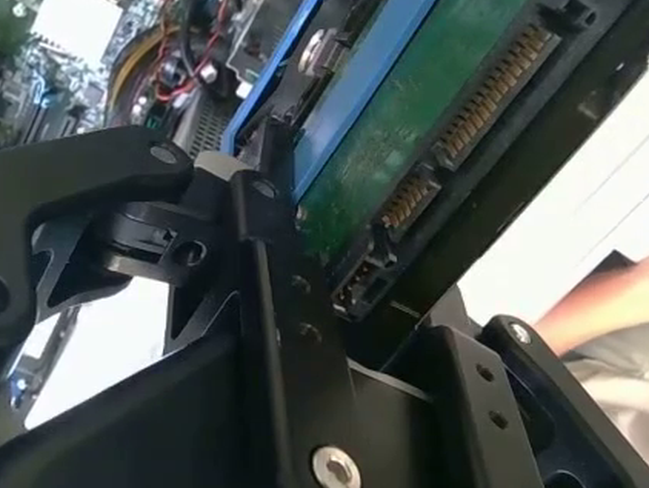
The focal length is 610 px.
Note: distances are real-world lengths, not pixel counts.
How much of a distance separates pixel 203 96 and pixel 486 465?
1.034 ft

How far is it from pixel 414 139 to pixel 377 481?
0.193ft

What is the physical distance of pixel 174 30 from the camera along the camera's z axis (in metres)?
0.326

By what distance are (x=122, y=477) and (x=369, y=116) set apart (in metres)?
0.084

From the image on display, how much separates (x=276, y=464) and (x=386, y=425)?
0.027 meters

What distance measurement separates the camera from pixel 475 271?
1.709ft

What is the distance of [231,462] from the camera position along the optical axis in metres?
0.070

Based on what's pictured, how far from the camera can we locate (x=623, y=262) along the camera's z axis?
58.7 centimetres

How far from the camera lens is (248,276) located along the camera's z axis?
90 millimetres

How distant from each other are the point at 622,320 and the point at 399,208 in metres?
0.585

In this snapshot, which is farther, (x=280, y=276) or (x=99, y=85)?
(x=99, y=85)

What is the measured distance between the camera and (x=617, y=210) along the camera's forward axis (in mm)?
492

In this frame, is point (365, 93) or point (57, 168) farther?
point (365, 93)

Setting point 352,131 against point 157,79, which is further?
point 157,79

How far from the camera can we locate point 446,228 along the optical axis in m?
0.105

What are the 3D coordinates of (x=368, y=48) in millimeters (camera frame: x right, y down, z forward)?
(10, -43, 132)

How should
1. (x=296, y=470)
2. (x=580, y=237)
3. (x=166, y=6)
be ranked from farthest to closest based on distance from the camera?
1. (x=580, y=237)
2. (x=166, y=6)
3. (x=296, y=470)

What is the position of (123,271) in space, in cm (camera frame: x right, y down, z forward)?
(-3.5, 0.5, 10.6)

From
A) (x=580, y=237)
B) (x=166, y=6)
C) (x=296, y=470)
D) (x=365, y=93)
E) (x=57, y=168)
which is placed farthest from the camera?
(x=580, y=237)

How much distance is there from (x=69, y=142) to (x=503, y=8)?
0.074 meters

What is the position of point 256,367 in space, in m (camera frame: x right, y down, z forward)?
(-0.009, 0.015, 0.077)

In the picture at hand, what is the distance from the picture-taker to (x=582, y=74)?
90mm

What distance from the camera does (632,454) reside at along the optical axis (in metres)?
0.102
